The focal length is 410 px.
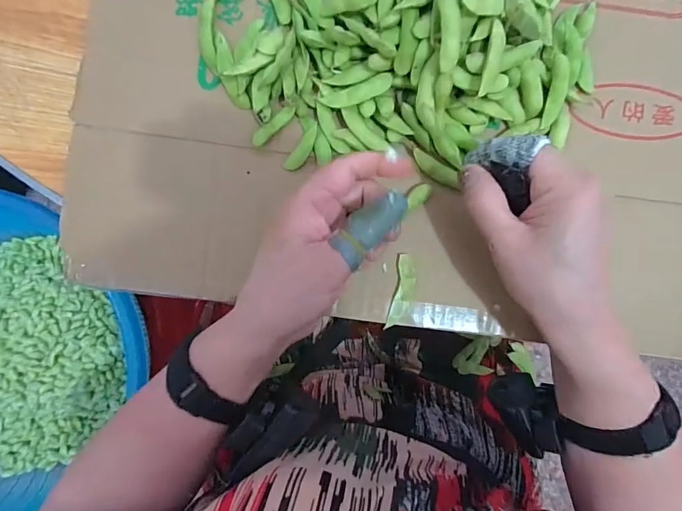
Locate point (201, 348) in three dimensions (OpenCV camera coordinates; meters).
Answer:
(-0.088, 0.059, 0.260)

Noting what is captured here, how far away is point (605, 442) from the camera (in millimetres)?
266

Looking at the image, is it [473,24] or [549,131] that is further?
[549,131]

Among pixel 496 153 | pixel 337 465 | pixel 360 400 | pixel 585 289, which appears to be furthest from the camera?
pixel 360 400

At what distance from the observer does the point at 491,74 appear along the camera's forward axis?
26.8cm

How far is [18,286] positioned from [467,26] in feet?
1.888

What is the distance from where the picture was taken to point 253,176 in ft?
1.019

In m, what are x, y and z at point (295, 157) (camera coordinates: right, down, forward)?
(-0.034, -0.072, 0.305)

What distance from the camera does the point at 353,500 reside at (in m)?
0.249

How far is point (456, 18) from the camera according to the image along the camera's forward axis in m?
0.255

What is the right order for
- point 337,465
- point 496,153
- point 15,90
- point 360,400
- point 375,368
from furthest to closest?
point 375,368
point 360,400
point 15,90
point 337,465
point 496,153

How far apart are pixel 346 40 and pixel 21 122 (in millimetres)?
252

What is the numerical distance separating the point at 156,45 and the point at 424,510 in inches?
14.55

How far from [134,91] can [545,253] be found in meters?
0.301

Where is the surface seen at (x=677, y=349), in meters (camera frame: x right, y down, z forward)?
(0.254, 0.072, 0.312)

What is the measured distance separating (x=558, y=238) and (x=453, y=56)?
0.132 m

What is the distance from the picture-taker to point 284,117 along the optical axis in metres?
0.305

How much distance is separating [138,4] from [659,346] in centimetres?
46.9

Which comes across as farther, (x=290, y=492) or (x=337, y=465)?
(x=337, y=465)

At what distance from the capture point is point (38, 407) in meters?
0.512

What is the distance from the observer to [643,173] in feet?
1.016

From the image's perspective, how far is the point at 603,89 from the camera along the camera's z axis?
311 mm

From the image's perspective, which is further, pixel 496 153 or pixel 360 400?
pixel 360 400
